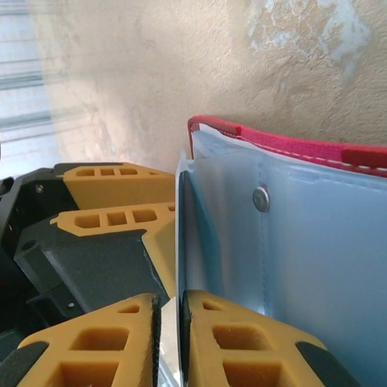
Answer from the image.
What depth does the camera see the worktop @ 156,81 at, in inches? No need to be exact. 7
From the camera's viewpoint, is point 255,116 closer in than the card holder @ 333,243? Nope
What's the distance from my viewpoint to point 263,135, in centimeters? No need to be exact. 10
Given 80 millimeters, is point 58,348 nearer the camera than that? Yep
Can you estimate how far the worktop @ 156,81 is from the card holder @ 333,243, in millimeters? 133
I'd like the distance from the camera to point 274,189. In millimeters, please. 89
